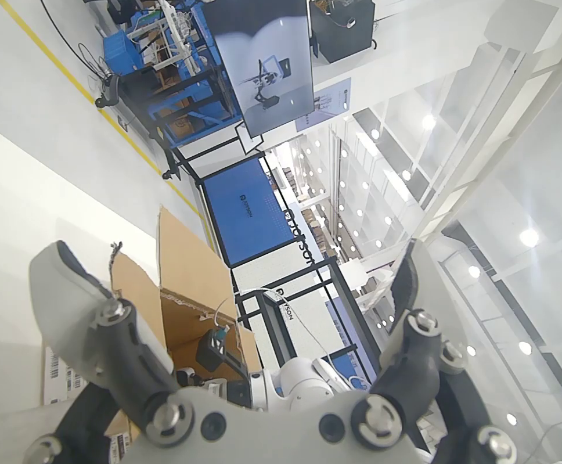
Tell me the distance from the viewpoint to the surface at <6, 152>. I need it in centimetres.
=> 36.2 centimetres
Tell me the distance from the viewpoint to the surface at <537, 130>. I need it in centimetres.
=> 595.8 centimetres
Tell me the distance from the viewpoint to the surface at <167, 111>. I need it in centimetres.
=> 295.1 centimetres
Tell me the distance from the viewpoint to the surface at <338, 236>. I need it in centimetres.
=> 839.5 centimetres
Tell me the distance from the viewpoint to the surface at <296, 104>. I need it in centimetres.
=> 304.4 centimetres
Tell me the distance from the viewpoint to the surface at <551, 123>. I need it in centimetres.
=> 569.7 centimetres
